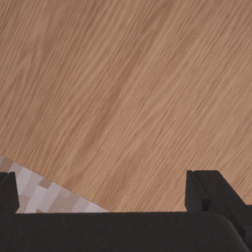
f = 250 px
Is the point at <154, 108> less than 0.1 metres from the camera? no
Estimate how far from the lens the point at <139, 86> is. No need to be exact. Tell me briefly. About 0.25 metres.
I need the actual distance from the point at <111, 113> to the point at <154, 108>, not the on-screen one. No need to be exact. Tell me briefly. Somewhere around 0.04 metres.
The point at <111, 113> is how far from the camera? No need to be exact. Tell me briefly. 0.26 metres, roughly.
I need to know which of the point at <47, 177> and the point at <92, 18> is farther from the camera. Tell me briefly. It would be the point at <47, 177>.
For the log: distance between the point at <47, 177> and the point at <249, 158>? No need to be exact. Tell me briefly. About 0.22 metres apart.
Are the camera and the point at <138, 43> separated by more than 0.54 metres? no
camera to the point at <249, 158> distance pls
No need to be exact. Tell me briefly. 0.27 metres from the camera.
